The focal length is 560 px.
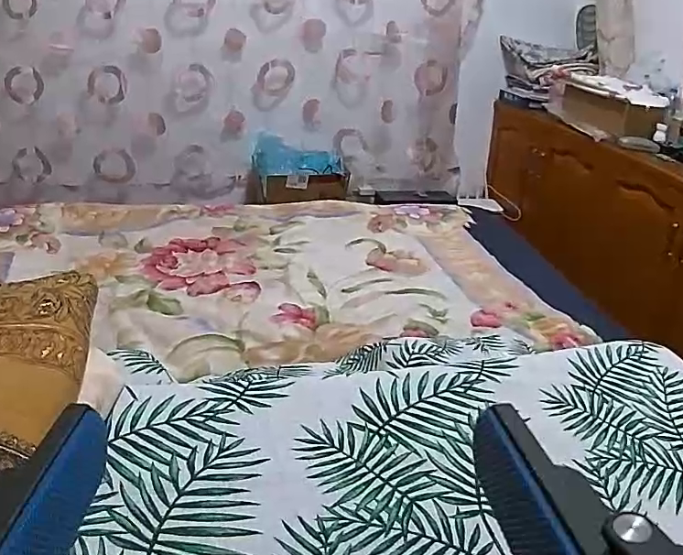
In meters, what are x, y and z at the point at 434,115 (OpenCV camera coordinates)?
(0.374, -0.633, 2.169)

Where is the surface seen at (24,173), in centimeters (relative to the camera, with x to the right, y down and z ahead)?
(-115.3, -38.2, 182.8)

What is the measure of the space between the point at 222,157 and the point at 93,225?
33.98 inches

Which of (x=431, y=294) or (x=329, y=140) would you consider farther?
(x=329, y=140)

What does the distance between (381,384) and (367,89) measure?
1.82 meters

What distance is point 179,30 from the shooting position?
178.9 cm

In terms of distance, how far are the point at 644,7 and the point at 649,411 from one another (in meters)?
2.05

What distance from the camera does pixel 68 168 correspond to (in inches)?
73.63

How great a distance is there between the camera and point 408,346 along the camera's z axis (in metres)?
0.78

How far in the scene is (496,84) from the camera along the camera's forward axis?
87.57 inches

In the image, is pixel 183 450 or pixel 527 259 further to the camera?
pixel 527 259

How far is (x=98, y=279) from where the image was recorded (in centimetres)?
100.1

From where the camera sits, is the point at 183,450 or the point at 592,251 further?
the point at 592,251

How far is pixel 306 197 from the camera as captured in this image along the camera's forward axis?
6.174ft

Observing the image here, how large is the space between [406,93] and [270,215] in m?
1.01

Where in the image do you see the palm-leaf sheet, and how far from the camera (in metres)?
(303, 524), 0.294 metres

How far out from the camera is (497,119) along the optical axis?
2260 millimetres

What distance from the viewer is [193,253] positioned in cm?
115.4
